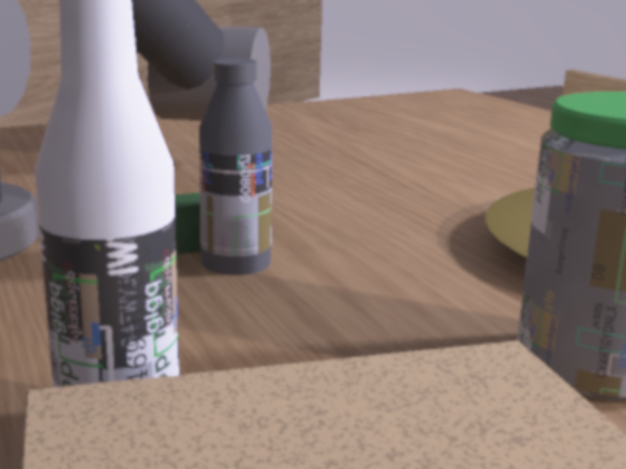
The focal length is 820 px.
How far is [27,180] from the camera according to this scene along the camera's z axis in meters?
0.800

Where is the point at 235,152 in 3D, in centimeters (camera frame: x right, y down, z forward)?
(-5.4, -5.6, 55.9)

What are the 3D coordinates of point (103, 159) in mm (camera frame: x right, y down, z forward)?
(-84, -30, 321)

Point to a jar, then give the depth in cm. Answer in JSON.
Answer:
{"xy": [622, 239], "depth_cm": 41.9}

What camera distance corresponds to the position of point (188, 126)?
3.432ft

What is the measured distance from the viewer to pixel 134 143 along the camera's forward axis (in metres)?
0.327

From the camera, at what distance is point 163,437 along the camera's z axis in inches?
11.54

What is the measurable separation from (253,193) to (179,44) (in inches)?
9.32

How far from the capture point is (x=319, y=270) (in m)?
0.604

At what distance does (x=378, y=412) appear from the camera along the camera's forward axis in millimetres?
317

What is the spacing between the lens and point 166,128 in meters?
1.036

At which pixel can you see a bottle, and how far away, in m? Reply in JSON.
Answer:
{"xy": [235, 173], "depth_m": 0.564}

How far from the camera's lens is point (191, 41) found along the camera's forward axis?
2.454 feet
